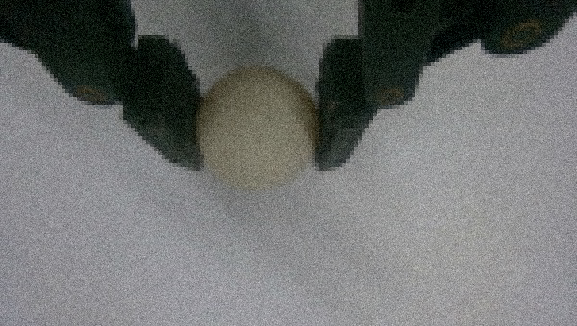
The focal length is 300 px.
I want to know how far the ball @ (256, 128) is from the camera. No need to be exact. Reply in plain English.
Along the camera's viewing axis, the ball @ (256, 128) is 0.08 m out.
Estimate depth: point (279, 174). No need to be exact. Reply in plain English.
Point (279, 174) lies at roughly 0.09 m from the camera.
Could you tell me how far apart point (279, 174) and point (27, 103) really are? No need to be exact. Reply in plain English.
Point (279, 174) and point (27, 103) are 0.16 m apart.
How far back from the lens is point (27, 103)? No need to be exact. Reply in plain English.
Relative to the camera, point (27, 103) sits at a depth of 0.16 m.
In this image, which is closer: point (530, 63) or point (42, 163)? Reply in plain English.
Depth-wise, of point (530, 63) and point (42, 163), the nearer is point (530, 63).
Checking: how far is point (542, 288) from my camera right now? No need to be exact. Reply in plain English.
From where the picture was taken, point (542, 288) is about 0.17 m away.
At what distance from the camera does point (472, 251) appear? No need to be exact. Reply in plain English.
The distance from the camera to point (472, 251) comes out to 0.17 m.
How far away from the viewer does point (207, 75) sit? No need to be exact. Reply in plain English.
From the viewpoint of this photo, point (207, 75) is 0.15 m away.
